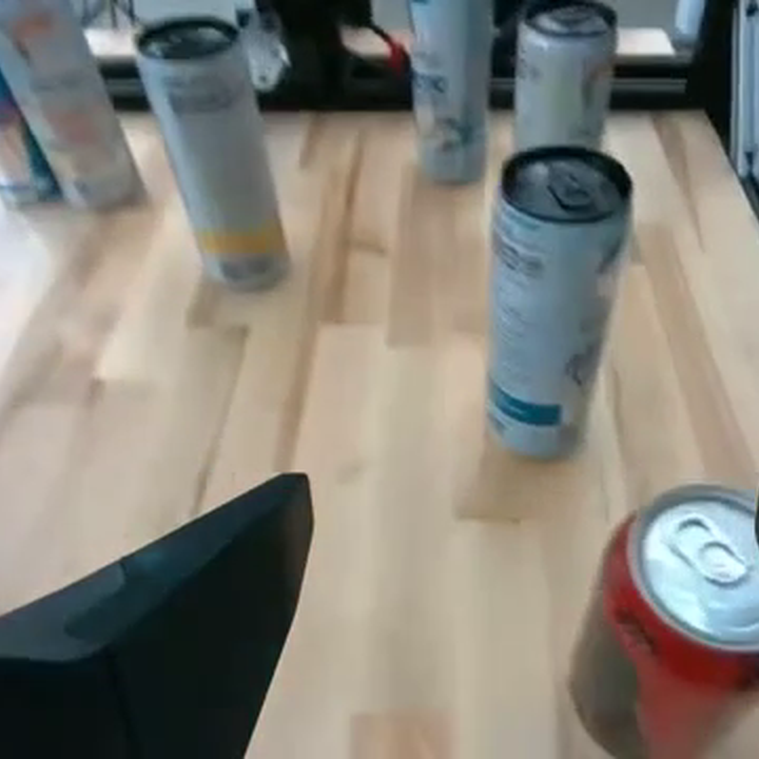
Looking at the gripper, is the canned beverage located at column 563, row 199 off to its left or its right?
right
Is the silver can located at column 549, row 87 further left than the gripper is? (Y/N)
N
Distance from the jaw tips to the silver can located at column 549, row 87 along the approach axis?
33.0 centimetres along the approach axis.
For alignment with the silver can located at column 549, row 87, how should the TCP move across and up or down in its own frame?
Move 3.2 centimetres right and 8.3 centimetres up.
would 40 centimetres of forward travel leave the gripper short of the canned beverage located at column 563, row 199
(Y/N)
N
